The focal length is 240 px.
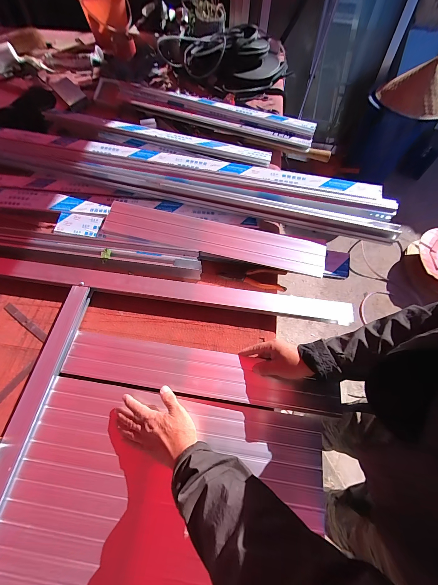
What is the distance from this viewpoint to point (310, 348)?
44.2 cm

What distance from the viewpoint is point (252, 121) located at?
0.834m

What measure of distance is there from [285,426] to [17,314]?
2.127ft

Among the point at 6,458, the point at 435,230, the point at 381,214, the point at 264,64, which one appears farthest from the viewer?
the point at 435,230

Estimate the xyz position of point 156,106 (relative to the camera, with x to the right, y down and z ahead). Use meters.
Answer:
(-0.228, -0.678, 0.891)

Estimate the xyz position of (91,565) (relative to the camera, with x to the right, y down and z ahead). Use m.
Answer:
(-0.200, 0.428, 0.383)

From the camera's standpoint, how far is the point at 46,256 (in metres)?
0.606

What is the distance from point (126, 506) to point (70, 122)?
3.579ft

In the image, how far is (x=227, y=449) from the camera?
45.2cm

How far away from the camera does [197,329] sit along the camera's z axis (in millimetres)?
566

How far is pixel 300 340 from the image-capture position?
1301 mm

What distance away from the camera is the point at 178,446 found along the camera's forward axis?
386 mm

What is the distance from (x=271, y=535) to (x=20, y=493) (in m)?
0.443

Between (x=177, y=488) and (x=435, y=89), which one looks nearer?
(x=177, y=488)

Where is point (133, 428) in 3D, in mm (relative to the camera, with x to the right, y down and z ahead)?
(-152, 242, 435)

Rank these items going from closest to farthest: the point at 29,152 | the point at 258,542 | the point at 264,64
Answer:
the point at 258,542 → the point at 29,152 → the point at 264,64

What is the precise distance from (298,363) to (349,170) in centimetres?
180.7

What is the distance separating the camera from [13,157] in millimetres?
749

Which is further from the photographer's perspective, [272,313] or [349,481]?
[349,481]

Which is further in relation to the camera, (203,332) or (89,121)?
(89,121)

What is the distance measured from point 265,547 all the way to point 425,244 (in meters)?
1.633

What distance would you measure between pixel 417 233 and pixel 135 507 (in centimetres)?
197.4

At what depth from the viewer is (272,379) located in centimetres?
49.1
